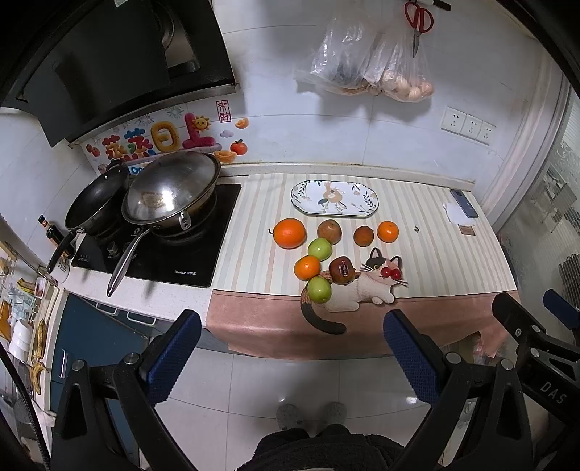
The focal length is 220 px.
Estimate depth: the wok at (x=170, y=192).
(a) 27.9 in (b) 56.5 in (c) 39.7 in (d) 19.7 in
d
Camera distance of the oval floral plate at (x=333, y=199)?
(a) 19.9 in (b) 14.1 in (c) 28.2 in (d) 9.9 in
c
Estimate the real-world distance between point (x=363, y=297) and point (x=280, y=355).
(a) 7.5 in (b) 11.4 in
b
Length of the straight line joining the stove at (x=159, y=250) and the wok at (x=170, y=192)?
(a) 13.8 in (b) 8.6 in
b
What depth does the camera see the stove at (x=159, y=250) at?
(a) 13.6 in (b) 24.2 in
b
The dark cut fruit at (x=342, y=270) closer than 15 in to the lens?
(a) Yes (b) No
b
